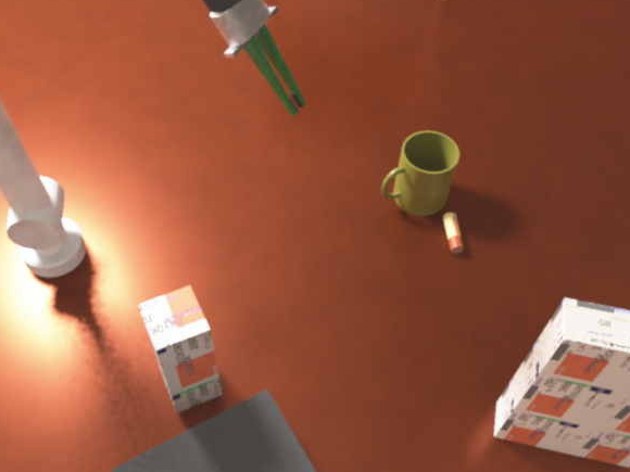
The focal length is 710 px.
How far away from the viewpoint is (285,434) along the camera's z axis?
3.042ft

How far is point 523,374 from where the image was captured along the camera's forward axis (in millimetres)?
909

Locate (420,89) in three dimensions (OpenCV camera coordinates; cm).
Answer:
(20.5, -28.4, 140.8)

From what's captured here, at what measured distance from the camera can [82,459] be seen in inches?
37.76

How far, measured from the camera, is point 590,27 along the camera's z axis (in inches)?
60.32

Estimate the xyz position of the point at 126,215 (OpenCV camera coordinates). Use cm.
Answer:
(-32.2, -3.5, 120.6)

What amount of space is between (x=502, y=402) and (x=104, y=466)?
55.8cm

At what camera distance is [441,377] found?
3.457ft

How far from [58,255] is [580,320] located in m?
0.772

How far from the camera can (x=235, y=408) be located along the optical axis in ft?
3.102

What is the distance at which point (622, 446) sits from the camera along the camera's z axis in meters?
0.936

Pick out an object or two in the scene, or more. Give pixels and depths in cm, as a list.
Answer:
- box (183, 347): 86.4 cm
- mug (418, 183): 116.5 cm
- battery (453, 233): 118.2 cm

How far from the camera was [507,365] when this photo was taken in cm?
106.9
